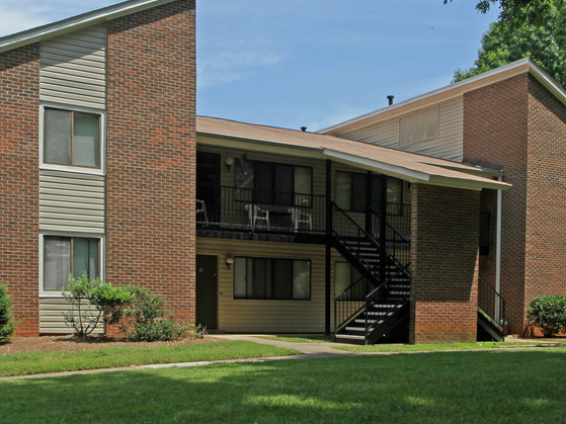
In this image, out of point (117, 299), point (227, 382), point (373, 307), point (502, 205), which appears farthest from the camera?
point (502, 205)

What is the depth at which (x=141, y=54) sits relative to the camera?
17.9 m

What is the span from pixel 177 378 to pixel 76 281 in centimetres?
656

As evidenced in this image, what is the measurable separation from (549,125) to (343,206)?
6.40 metres

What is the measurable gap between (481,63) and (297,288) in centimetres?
2504

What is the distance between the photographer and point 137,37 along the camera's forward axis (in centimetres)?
1782

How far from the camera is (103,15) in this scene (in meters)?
17.1

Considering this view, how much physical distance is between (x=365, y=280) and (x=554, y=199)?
5.94 m

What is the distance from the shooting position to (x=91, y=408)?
8.18 metres

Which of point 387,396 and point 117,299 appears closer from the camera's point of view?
point 387,396

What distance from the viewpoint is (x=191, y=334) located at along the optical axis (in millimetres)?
17575

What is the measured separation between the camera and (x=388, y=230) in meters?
23.9

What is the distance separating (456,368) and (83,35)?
10449mm

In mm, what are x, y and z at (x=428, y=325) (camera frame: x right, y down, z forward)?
(3292, 2558, 19133)

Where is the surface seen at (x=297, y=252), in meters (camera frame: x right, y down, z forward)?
(0.39, 1.13, 23.50)

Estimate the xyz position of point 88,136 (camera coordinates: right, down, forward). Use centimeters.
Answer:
(-409, -160, 1724)

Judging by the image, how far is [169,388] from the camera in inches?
376

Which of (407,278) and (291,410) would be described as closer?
(291,410)

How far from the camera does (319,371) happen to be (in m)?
11.1

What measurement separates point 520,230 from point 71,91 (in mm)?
13383

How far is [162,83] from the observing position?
18.1 meters

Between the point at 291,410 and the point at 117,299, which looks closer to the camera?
the point at 291,410

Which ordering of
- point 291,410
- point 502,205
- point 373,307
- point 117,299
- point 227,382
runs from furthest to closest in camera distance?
point 502,205 → point 373,307 → point 117,299 → point 227,382 → point 291,410
